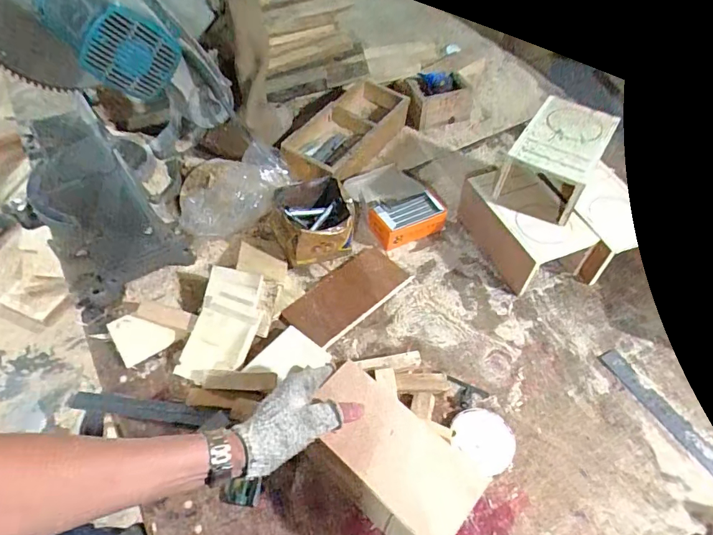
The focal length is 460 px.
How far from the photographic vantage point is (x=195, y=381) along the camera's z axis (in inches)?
25.03

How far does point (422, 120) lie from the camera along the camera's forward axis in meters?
0.934

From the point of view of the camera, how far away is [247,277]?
693 mm

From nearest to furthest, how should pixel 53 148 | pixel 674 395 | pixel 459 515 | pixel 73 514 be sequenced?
1. pixel 73 514
2. pixel 459 515
3. pixel 674 395
4. pixel 53 148

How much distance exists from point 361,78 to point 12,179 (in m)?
1.845

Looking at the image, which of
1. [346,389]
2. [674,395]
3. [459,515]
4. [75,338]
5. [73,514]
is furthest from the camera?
[75,338]

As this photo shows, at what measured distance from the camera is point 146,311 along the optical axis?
68.9 cm

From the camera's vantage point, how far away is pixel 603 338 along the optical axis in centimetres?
68.7

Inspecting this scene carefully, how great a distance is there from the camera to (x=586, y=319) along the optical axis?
2.315ft

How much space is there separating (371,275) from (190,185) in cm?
41.5

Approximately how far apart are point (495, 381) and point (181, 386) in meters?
0.438

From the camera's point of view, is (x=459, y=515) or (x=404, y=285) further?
(x=404, y=285)

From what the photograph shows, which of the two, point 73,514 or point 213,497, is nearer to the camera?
point 73,514

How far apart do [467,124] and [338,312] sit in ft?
1.712

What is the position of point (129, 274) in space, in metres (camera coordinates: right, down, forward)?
(-0.353, 0.011, 0.715)

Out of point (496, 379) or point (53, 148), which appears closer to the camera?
point (496, 379)

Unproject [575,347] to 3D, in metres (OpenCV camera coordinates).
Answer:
(0.324, 0.118, 0.680)

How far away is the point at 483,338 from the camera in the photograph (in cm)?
68.6

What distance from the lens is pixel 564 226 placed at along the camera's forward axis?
0.701m

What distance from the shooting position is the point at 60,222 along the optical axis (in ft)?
2.446

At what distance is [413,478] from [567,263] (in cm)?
45.1

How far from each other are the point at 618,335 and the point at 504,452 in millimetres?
263

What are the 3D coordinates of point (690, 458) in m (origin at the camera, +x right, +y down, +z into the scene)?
(0.429, 0.245, 0.590)
